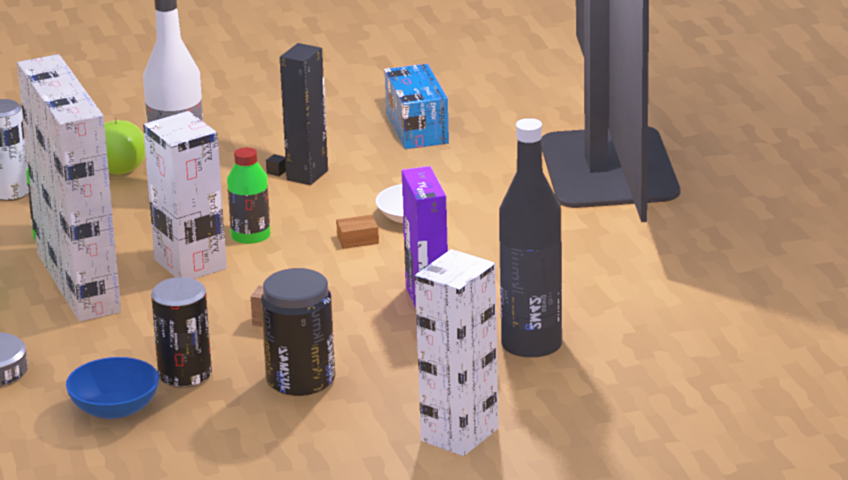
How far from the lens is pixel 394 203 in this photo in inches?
152.10

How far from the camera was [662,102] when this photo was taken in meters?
4.135

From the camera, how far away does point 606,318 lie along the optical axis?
3.591 m

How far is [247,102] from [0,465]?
0.993 m

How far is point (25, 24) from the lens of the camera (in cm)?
444.6

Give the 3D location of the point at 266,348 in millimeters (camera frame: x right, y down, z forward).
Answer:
(-190, 131, 3436)

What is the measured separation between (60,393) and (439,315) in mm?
520

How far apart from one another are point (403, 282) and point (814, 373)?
560 millimetres

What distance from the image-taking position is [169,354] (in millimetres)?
3448

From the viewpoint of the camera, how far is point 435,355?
10.754 ft

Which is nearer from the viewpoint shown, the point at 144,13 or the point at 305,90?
the point at 305,90

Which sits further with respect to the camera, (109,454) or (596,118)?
(596,118)

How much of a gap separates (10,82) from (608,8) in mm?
973

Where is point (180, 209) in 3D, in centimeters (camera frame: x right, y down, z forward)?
(-31.2, -3.9, 365.5)

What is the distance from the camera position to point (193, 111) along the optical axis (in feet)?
12.551

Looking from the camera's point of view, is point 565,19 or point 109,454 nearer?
point 109,454

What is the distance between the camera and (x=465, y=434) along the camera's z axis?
3.308m
